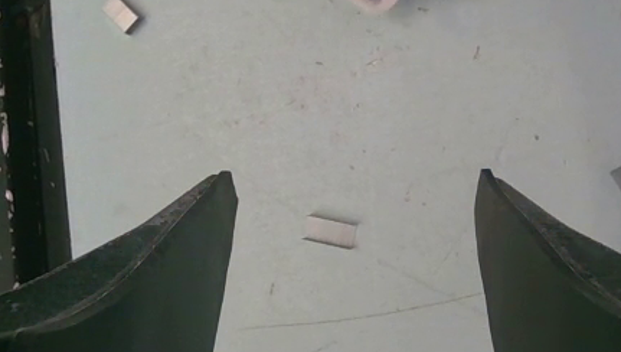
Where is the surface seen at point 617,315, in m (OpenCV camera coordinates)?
(0.036, 0.016, 0.071)

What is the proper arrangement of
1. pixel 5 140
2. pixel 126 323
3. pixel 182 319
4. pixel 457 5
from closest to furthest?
pixel 126 323, pixel 182 319, pixel 457 5, pixel 5 140

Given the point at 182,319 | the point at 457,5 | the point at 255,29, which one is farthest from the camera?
the point at 255,29

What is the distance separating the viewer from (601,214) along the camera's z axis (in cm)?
29.8

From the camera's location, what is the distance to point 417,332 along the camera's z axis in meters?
0.317

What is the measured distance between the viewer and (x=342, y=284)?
328 millimetres

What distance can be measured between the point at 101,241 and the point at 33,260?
0.048 metres

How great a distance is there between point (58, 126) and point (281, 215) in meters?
0.151

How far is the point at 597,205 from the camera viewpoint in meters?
0.298

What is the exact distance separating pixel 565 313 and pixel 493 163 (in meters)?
0.235

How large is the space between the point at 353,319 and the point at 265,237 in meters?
0.063

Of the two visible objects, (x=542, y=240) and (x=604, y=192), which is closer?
(x=542, y=240)

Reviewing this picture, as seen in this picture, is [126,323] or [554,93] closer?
[126,323]

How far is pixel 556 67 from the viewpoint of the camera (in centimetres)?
30.6

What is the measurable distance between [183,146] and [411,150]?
0.127 m

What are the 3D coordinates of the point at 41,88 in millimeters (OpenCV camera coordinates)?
(-163, -54, 387)

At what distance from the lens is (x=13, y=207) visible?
0.377 metres

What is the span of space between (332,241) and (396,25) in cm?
12.0

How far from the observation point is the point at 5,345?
5.8cm

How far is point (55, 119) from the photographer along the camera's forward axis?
382 millimetres

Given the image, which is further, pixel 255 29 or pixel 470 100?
pixel 255 29

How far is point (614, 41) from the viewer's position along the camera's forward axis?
0.299 meters

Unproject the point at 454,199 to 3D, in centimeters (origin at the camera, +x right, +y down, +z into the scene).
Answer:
(7.4, 1.2, 31.6)
